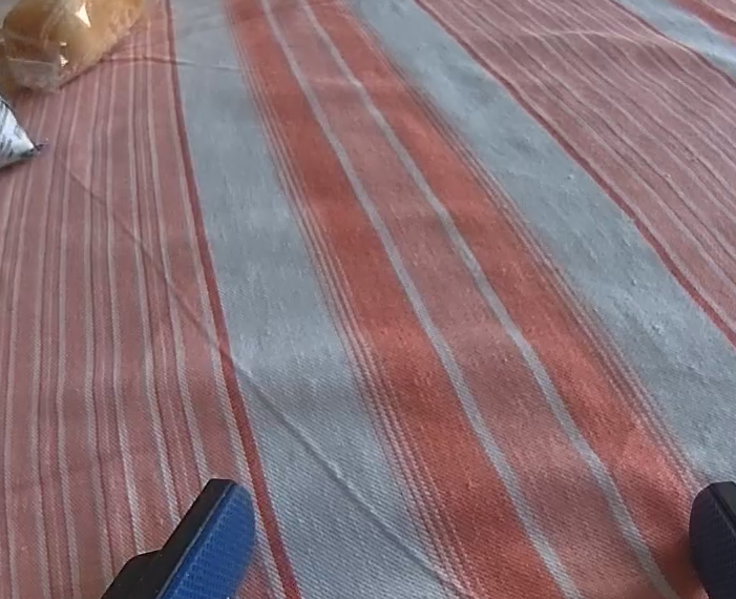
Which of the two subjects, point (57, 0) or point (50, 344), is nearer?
point (50, 344)

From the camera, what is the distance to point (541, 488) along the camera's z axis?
0.119 m

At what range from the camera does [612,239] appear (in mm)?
160

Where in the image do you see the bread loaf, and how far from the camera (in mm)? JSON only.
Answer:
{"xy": [72, 12], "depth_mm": 234}

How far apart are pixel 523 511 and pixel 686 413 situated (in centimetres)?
4.2

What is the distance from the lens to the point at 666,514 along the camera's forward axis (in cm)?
11.1

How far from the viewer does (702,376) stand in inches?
5.09

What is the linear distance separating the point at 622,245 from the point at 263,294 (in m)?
0.093

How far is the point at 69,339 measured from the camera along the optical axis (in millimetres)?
162

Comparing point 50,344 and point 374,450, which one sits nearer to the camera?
point 374,450

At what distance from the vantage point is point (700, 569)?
0.099 meters

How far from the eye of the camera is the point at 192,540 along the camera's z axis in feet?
0.311

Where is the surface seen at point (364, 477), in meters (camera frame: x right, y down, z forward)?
(-0.001, 0.035, 0.126)

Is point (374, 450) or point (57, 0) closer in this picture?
point (374, 450)

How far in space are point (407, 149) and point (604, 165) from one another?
0.059 meters

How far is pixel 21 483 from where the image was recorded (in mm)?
135

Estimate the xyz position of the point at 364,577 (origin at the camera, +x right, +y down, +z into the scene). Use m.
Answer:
(-0.002, 0.051, 0.113)

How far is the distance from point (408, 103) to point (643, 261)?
0.321 ft
